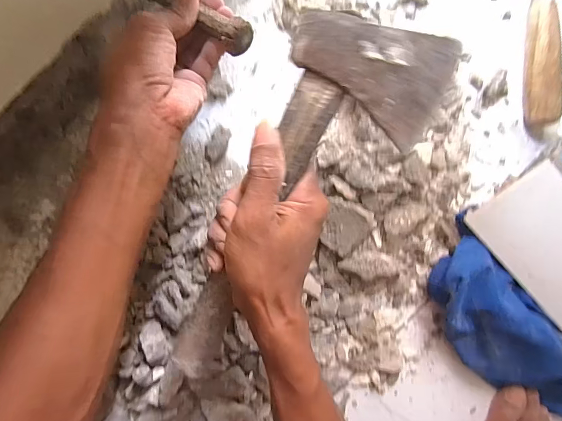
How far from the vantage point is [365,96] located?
0.785 feet

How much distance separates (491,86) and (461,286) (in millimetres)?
207

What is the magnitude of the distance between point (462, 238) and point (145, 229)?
30.5cm

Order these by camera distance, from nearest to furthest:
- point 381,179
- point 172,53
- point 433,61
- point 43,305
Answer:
point 433,61, point 43,305, point 172,53, point 381,179

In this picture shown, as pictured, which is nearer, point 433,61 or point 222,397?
point 433,61

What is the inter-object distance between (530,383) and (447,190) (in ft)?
0.744

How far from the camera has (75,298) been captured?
0.818 feet

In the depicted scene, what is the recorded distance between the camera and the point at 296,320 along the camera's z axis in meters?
0.264

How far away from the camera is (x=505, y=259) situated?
1.301 feet

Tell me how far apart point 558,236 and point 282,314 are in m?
0.302

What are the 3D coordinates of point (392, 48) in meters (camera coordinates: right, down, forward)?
(0.066, -0.095, 0.229)

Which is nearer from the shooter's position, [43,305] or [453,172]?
[43,305]

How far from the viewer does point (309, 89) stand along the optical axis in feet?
0.822

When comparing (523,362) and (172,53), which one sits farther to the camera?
(523,362)

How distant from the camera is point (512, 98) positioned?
1.361ft

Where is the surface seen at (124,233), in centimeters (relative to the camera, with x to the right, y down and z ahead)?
(-10.4, 1.5, 26.3)

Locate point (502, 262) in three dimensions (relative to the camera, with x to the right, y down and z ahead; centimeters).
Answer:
(23.0, 5.4, 39.7)

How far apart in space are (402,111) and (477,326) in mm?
264

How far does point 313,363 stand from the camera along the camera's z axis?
0.874ft

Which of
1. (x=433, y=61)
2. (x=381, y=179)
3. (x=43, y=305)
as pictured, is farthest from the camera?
(x=381, y=179)

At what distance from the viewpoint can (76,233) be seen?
0.819ft

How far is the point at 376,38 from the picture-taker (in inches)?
9.10

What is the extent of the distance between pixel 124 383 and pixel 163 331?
8.2 centimetres
